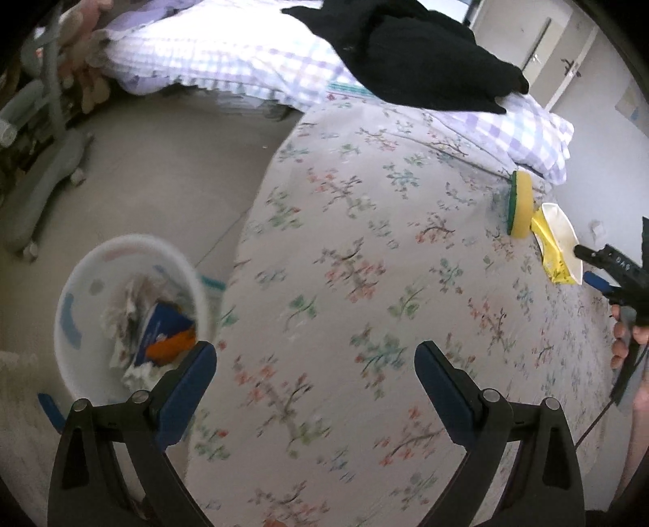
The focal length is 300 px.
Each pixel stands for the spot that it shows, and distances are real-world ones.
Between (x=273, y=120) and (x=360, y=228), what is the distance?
30.02 inches

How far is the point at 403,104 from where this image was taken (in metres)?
0.296

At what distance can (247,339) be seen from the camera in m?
0.175

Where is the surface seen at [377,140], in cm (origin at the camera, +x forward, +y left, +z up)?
(28.7, -7.8, 17.3)

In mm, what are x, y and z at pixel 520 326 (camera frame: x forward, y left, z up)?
(211, -230, -59)

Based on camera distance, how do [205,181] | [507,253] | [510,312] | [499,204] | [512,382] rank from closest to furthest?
[512,382]
[510,312]
[507,253]
[499,204]
[205,181]

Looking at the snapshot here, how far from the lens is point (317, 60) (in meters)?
0.332

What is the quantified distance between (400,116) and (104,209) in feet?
2.543

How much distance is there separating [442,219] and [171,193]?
2.120ft

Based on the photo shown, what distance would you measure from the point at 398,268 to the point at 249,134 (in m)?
0.737

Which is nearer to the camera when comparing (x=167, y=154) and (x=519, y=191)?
(x=519, y=191)

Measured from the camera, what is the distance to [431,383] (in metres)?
0.080

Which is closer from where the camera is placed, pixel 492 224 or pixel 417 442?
pixel 417 442

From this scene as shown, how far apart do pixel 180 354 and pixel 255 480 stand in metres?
0.151

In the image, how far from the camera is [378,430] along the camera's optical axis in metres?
0.155

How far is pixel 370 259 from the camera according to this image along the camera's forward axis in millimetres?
211

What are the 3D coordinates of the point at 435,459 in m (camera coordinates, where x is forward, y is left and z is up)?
(0.147, -0.097, -0.152)

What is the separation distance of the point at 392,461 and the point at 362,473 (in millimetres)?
25

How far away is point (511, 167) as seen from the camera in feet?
0.869

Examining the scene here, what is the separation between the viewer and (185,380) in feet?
0.230

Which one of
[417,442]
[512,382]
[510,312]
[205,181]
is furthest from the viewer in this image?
[205,181]

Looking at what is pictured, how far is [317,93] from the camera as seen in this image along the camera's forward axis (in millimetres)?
375

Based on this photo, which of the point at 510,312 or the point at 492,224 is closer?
the point at 510,312
